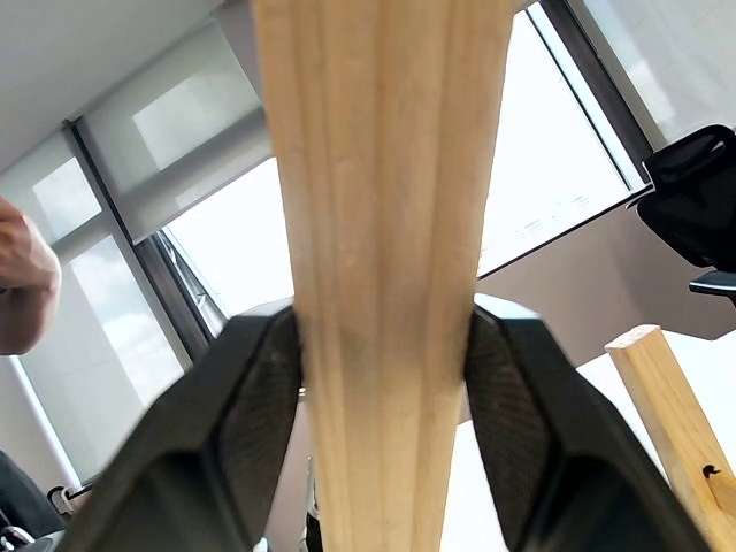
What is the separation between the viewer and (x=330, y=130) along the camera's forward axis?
0.215ft

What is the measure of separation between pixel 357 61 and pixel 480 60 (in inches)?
0.86

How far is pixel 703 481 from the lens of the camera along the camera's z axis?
22.9 centimetres

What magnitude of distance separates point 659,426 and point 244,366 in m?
0.294

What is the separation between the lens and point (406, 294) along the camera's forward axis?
76 mm

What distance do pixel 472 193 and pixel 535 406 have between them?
4.1 centimetres

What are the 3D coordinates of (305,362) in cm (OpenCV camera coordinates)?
(-1.8, 1.8, 8.9)

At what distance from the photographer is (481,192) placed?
2.79 inches

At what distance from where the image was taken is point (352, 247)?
7.3 cm

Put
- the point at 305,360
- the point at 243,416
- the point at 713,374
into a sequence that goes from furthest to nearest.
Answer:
the point at 713,374 > the point at 305,360 > the point at 243,416

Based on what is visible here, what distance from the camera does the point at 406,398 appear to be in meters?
0.087

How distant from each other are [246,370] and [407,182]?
47 millimetres

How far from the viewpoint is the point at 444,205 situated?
2.78 inches

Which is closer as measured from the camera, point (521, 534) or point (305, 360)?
point (521, 534)

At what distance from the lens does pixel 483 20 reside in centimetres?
5.9

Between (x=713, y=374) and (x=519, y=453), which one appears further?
(x=713, y=374)

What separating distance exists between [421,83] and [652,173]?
167.7 cm

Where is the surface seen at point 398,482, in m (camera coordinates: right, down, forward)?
(0.007, 0.054, 0.099)

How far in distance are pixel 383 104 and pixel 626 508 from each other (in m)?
0.074

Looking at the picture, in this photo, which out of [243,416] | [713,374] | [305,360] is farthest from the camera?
[713,374]

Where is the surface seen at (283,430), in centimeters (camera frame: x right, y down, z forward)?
(-2.1, 3.2, 7.9)

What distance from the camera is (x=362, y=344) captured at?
81 millimetres
